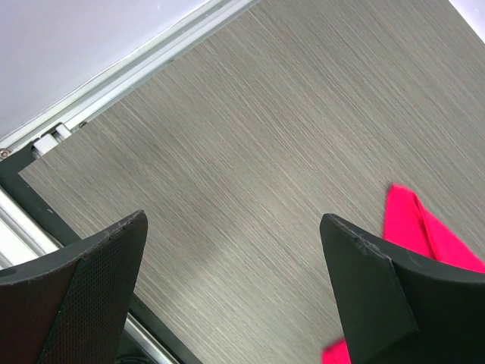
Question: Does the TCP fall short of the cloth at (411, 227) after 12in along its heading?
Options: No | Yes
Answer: No

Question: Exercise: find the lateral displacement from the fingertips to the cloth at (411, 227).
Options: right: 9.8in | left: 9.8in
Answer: right: 9.8in

